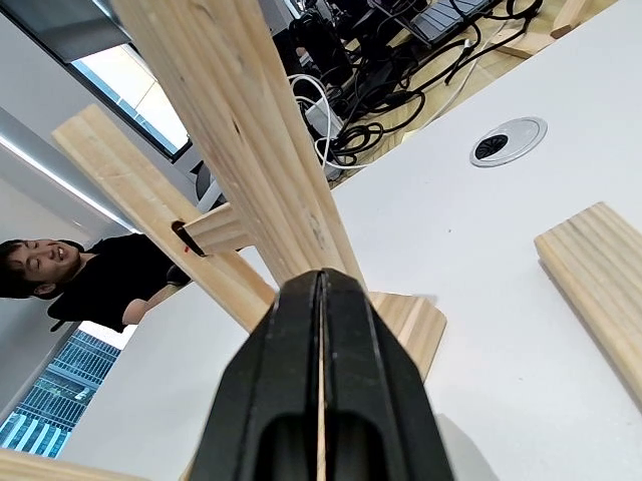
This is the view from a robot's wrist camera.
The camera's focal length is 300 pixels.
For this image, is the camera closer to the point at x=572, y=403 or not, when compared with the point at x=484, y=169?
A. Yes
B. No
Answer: A
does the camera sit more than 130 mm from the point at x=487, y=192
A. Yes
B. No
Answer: A
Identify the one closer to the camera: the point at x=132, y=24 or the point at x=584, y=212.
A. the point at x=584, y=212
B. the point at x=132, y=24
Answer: B
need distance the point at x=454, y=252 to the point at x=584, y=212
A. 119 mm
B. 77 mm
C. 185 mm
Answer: B
